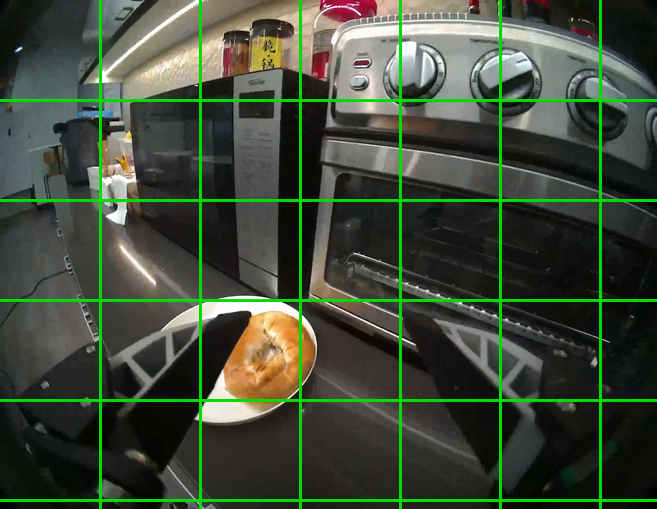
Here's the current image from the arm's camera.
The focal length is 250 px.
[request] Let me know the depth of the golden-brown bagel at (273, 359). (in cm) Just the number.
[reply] 23.2
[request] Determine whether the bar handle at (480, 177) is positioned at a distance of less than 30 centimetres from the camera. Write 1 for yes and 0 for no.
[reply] 1
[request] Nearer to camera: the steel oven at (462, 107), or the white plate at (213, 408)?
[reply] steel oven
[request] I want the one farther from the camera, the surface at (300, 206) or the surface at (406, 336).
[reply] surface at (300, 206)
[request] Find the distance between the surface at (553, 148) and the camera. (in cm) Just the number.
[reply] 14.5
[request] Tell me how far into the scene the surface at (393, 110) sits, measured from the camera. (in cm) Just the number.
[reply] 20.1
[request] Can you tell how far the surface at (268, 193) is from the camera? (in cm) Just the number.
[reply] 30.1
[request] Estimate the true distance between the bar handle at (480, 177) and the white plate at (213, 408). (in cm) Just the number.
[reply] 30.6
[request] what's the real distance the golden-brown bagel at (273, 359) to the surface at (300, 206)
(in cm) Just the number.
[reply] 18.5
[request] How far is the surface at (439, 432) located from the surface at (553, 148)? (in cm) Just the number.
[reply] 26.0
